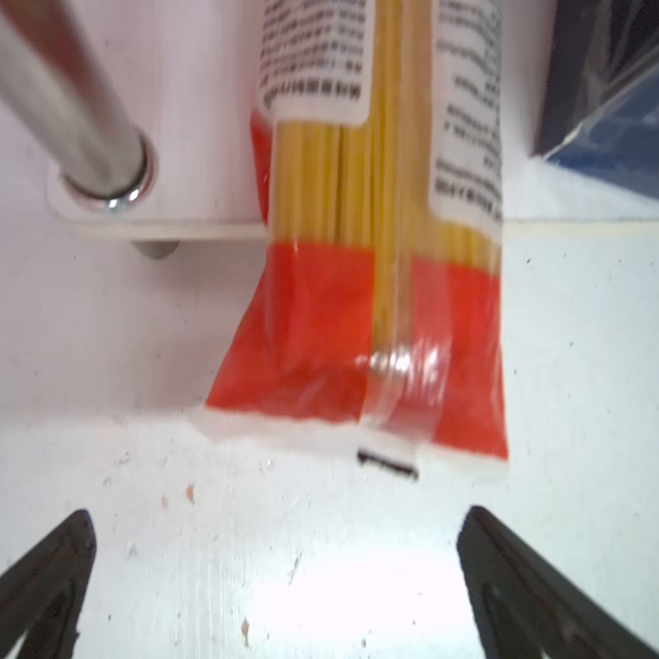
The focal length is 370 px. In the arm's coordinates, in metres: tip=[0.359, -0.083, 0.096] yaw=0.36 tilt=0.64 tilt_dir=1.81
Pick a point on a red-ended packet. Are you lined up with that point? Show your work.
Red-ended packet: at (361, 342)
Spot straight below the gripper: (256, 468)
Gap right in the image ~ 0.021 m
Gap up in the image ~ 0.045 m
Image right, in the arm's axes = (cos(yaw), sin(yaw)) = (cos(0.36), sin(0.36)) = (0.936, 0.352)
Image up, in the arm's axes = (-sin(yaw), cos(yaw)) = (-0.352, 0.936)
Move = gap right * image right + gap up * image up = 0.021 * (0.936, 0.352) + 0.045 * (-0.352, 0.936) = (0.004, 0.050) m
Target = tip + move = (0.359, -0.083) + (0.004, 0.050) = (0.363, -0.033) m
Length of the move = sqrt(0.004**2 + 0.050**2) = 0.050 m
Lined up (within 0.02 m)? 0.050 >= 0.02, so no
